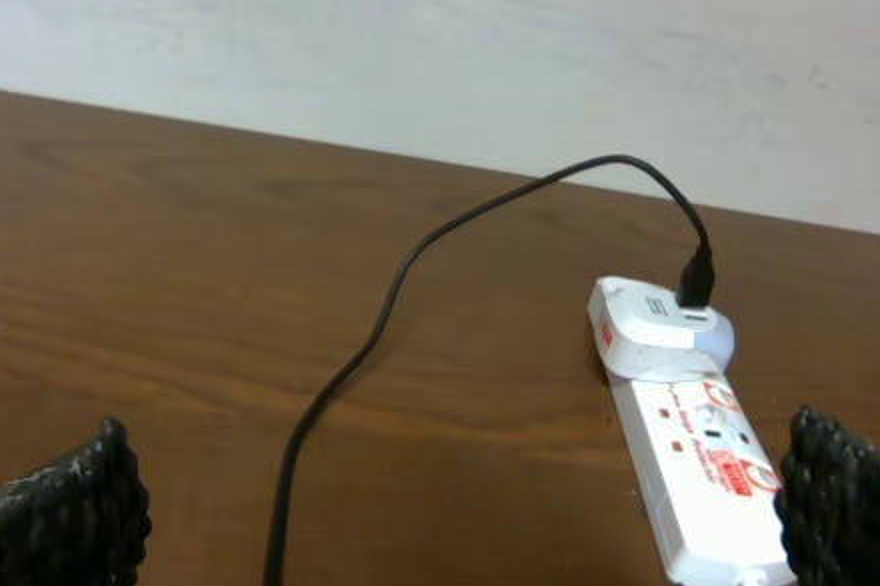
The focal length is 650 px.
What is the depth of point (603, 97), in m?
0.586
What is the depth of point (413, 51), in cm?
56.6
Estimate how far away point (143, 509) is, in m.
0.097
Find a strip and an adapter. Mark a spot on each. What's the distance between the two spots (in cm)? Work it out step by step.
Strip: pixel (709, 471), depth ≈ 29.4 cm
Adapter: pixel (657, 325), depth ≈ 34.1 cm
Offset in the image plane ≈ 6.2 cm
Depth offset = 34.1 - 29.4 = 4.7 cm
Distance = √(offset in the image plane² + depth offset²) = √(6.2² + 4.7²) = 7.8 cm
